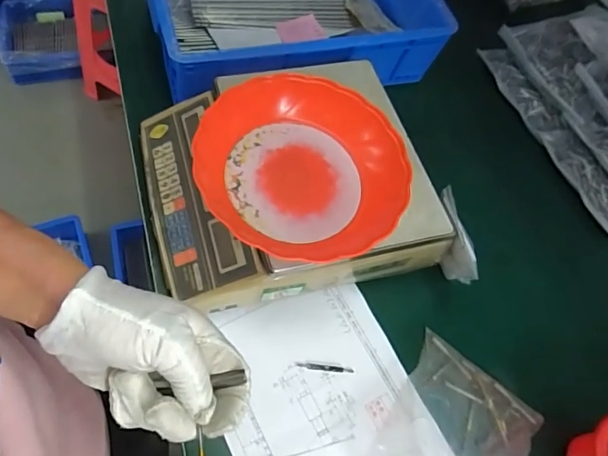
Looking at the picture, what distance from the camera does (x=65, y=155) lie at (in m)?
1.378

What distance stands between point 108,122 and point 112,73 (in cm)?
16.2

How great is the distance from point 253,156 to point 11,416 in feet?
1.055

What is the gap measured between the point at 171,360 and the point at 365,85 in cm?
42.6

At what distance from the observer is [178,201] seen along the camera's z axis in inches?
20.39

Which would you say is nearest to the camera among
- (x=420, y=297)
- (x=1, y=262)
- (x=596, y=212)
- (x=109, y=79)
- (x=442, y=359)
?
(x=1, y=262)

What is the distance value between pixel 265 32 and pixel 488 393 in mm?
555

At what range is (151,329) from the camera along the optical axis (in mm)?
231

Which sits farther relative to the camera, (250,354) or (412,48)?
(412,48)

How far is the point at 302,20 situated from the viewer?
27.12 inches

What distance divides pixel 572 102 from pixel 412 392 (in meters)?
0.450

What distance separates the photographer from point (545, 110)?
2.337 ft

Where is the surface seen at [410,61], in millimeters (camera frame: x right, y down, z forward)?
(150, -244, 684)

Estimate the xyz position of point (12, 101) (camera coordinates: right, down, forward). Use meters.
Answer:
(-0.915, -0.395, 1.291)

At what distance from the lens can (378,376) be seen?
1.780 ft

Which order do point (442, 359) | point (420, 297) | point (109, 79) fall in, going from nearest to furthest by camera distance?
point (442, 359)
point (420, 297)
point (109, 79)

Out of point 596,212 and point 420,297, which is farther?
point 596,212

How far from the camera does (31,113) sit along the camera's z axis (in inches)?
51.74

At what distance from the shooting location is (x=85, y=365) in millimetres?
246

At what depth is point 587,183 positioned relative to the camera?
0.682 m

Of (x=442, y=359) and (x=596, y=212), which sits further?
(x=596, y=212)

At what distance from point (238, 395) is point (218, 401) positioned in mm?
13

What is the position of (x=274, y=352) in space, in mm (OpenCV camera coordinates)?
(-37, 137, 526)
